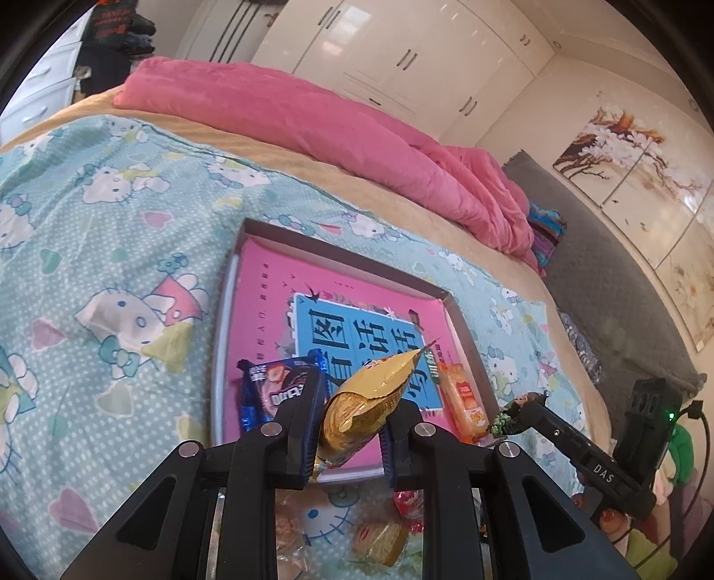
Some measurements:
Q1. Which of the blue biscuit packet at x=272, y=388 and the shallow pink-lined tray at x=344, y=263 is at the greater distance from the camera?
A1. It's the shallow pink-lined tray.

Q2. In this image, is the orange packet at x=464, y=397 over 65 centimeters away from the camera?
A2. no

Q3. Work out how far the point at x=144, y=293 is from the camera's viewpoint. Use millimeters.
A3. The depth is 171 millimeters.

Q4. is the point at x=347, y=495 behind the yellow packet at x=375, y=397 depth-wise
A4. yes

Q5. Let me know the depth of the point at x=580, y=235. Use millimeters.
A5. 1222 millimeters.

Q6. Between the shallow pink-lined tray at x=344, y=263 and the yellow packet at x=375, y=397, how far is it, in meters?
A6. The distance is about 0.250 meters.

